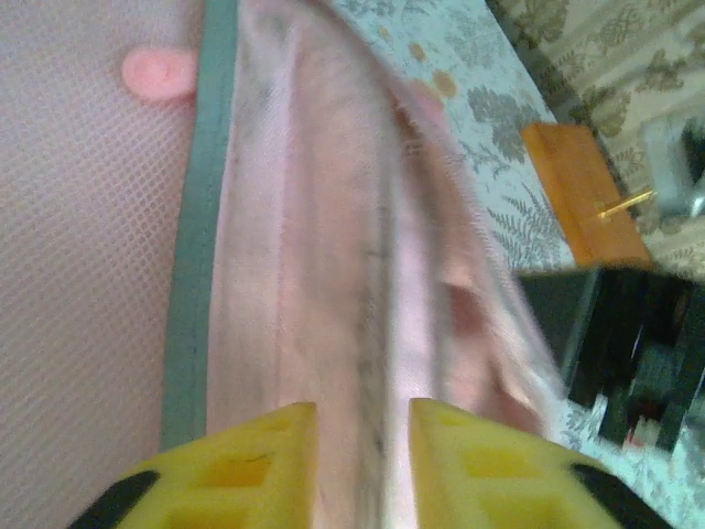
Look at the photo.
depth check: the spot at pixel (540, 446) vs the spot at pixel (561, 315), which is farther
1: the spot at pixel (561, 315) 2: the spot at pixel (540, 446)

1: the spot at pixel (561, 315)

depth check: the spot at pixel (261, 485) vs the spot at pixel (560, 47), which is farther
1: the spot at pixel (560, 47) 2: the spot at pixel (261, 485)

1: the spot at pixel (560, 47)

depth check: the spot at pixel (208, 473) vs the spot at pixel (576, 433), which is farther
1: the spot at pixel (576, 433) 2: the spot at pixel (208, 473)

1: the spot at pixel (576, 433)

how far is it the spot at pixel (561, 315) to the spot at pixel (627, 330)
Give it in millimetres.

23 millimetres

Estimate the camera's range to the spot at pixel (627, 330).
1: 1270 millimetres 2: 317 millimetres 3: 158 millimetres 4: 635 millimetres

3: 158 millimetres

